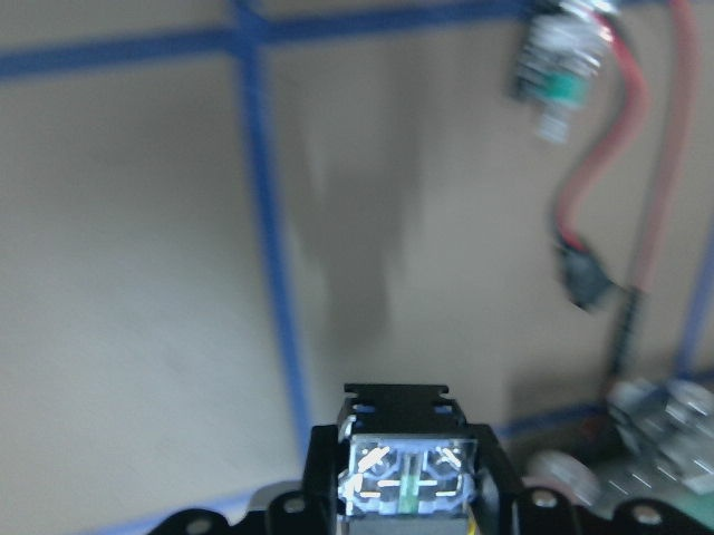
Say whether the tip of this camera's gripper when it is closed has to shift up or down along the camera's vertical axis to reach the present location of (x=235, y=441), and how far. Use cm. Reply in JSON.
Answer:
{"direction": "down", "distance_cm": 3.3}

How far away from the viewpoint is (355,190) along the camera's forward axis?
8.78 inches

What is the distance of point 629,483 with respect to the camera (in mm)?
266

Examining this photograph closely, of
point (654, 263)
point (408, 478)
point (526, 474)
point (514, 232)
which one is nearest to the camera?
point (408, 478)

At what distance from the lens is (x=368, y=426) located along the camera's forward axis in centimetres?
13.9

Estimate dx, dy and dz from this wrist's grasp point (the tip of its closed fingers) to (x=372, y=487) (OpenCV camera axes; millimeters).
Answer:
(-9, -1, -26)

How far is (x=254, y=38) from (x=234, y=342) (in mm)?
132

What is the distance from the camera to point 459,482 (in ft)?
0.45

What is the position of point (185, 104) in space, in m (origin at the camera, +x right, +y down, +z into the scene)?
(-0.064, -0.061, 0.191)

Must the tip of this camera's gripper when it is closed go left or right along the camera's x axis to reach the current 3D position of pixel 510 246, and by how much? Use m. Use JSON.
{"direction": "right", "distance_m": 0.062}

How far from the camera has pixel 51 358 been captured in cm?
22.3

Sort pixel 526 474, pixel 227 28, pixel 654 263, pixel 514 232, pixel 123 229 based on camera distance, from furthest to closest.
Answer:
pixel 526 474
pixel 654 263
pixel 514 232
pixel 123 229
pixel 227 28

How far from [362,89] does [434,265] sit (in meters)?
0.09

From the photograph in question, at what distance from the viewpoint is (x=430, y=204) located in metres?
0.23

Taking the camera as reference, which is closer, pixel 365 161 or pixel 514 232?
pixel 365 161

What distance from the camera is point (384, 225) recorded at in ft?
0.77

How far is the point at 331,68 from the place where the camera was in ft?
0.65

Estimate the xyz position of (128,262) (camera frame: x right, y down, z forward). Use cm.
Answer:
(-9.5, -0.3, 21.3)

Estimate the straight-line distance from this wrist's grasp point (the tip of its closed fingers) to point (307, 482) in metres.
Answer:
0.05

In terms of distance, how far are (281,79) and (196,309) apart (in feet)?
0.34

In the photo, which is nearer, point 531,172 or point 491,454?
point 491,454

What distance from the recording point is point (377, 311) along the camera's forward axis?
0.25 metres

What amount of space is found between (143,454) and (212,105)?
0.575 ft

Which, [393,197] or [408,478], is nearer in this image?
[408,478]

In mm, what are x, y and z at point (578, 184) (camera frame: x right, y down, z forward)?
(105, -41, 249)

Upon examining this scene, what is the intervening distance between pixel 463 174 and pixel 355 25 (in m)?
0.08
